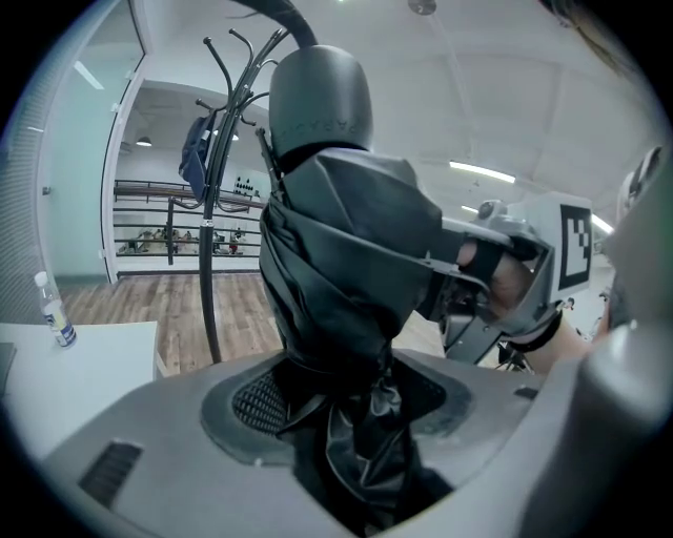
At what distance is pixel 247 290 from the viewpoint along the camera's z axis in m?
1.751

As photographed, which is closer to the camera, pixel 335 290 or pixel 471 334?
pixel 335 290

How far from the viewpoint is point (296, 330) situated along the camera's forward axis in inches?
3.28

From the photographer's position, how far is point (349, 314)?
75 mm

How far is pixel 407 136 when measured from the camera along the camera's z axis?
2796 millimetres

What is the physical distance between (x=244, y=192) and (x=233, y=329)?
6.615 m

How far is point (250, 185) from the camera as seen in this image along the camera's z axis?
18.303 feet

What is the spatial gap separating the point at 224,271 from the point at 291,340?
2.356 metres

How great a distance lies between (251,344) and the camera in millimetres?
1123

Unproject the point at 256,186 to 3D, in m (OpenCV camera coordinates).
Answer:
(-3.416, -3.453, 5.645)

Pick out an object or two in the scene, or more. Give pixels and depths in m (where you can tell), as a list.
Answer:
- umbrella (338, 263): 0.071 m
- blue bag (197, 156)
- rounded grey handle (321, 99)

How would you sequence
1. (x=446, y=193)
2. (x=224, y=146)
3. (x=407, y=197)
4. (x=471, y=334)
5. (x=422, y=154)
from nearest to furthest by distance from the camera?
(x=407, y=197), (x=471, y=334), (x=224, y=146), (x=422, y=154), (x=446, y=193)

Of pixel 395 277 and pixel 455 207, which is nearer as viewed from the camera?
pixel 395 277

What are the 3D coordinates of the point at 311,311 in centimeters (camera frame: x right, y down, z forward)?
(-1.4, 2.1, 7.7)

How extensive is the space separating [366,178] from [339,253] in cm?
3.6

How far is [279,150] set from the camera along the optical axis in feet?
0.231

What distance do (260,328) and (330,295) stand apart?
4.976 feet

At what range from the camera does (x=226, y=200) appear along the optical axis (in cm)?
170.7
